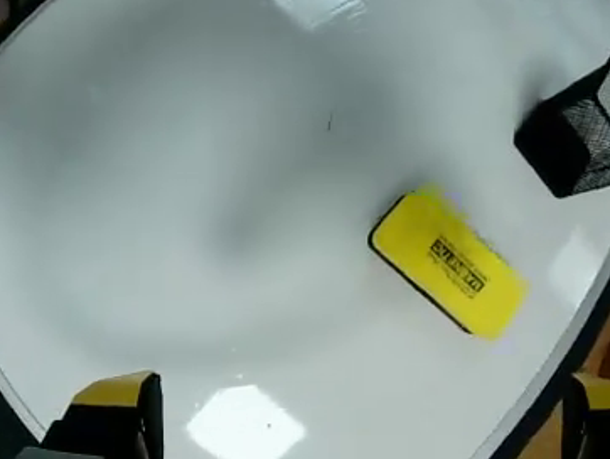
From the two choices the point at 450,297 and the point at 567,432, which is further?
the point at 450,297

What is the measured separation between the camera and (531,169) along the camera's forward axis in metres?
0.247

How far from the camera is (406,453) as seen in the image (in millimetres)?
214

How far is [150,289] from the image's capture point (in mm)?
218

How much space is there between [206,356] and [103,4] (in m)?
0.310

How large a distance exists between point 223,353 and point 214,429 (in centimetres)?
5.6

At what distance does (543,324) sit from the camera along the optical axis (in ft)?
0.762

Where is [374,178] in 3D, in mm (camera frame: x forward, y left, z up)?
(236, -47, 35)

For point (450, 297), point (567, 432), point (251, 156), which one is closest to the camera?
point (567, 432)

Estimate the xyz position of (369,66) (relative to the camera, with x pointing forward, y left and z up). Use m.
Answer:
(0.246, -0.046, 0.123)

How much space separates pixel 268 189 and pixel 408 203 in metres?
0.090

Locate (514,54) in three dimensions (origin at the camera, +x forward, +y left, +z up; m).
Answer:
(0.260, -0.189, 0.166)

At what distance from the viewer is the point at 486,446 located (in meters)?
0.217

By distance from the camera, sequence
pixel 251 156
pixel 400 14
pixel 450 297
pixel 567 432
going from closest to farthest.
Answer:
pixel 567 432, pixel 450 297, pixel 251 156, pixel 400 14

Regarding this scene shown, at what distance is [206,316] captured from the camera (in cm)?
21.8

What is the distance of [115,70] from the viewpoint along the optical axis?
0.762 feet

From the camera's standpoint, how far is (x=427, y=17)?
25.6cm

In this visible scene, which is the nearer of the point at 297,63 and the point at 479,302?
the point at 479,302

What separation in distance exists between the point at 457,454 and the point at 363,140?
248 mm

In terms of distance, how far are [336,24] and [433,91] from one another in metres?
0.095

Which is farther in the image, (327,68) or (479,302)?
(327,68)

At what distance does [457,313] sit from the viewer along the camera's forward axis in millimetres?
206

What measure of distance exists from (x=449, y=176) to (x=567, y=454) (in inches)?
8.35
